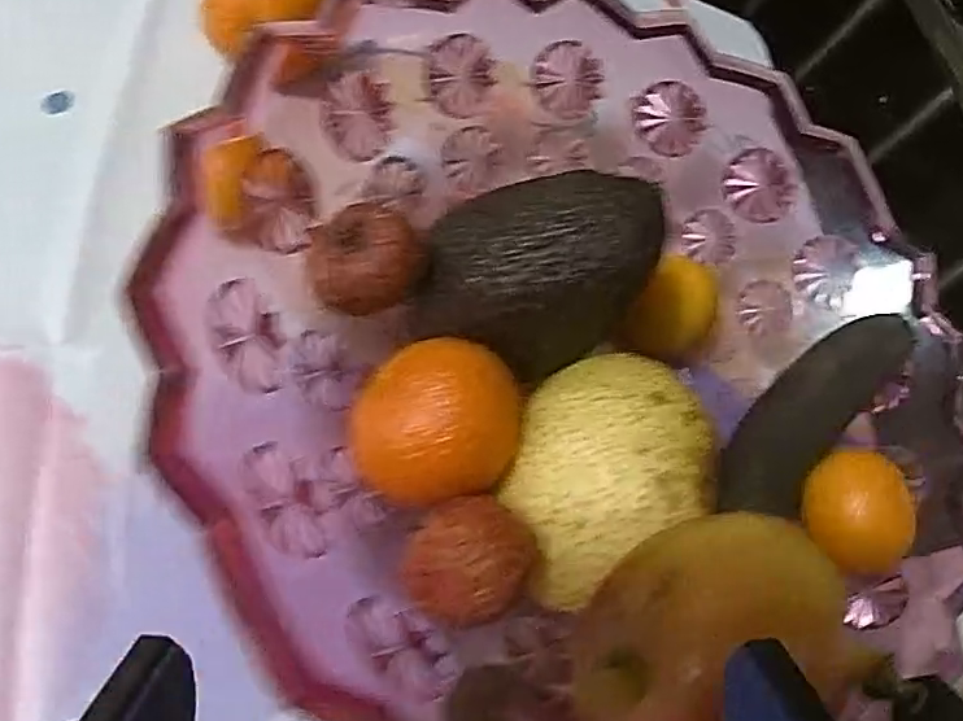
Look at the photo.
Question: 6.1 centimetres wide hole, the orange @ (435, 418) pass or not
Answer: Yes.

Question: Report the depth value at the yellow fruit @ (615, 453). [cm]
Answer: 19.2 centimetres.

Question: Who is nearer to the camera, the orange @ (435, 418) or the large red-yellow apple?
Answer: The large red-yellow apple.

